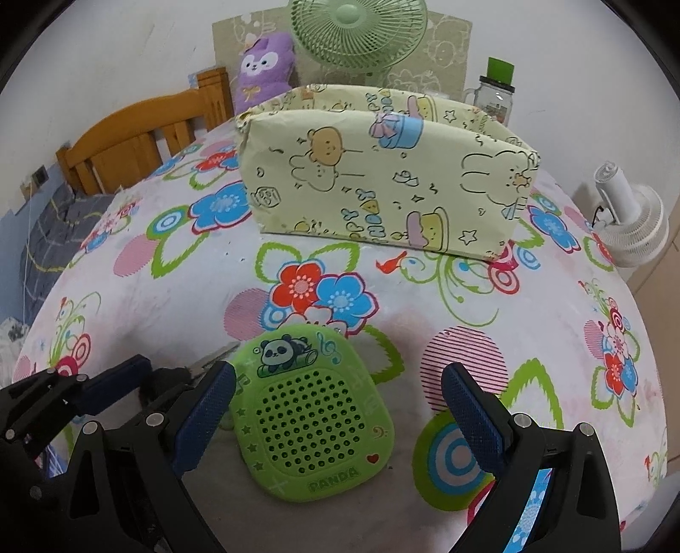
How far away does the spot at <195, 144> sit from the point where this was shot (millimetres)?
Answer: Seen from the camera, the spot at <195, 144> lies at a depth of 385 mm.
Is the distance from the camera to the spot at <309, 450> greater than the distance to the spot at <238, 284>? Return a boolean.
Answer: false
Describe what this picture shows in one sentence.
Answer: A black robotic gripper is near a green panda-decorated object on a table with a flowery cloth, with a cartoon-printed box, fans and a purple plush toy further back.
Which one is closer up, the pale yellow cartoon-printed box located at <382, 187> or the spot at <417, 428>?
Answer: Between the pale yellow cartoon-printed box located at <382, 187> and the spot at <417, 428>, the lens is nearest to the spot at <417, 428>.
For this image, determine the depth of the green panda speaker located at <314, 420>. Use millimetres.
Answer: Seen from the camera, the green panda speaker located at <314, 420> lies at a depth of 110 mm.
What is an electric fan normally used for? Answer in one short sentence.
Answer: It is used to move air and keep people cool.
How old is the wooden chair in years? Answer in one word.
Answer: Unknown
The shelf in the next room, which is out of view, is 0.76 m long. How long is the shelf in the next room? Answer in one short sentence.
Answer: The shelf in the next room is 0.76 m long.
